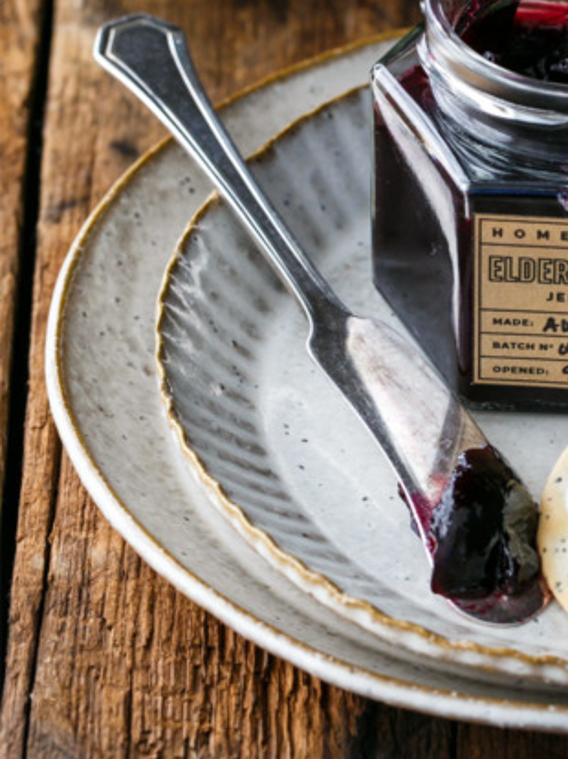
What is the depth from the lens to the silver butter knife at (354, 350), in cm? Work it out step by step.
Edge pixels: (144, 14), (530, 618)
True size across the view ≈ 12.8 cm
Size in the image = √((530 − 144)² + (618 − 14)²) = 717 px
Focal length ≈ 4740 px
Distance = focal length × true size / size in the image = 4740 × 12.8 / 717 = 84.6 cm
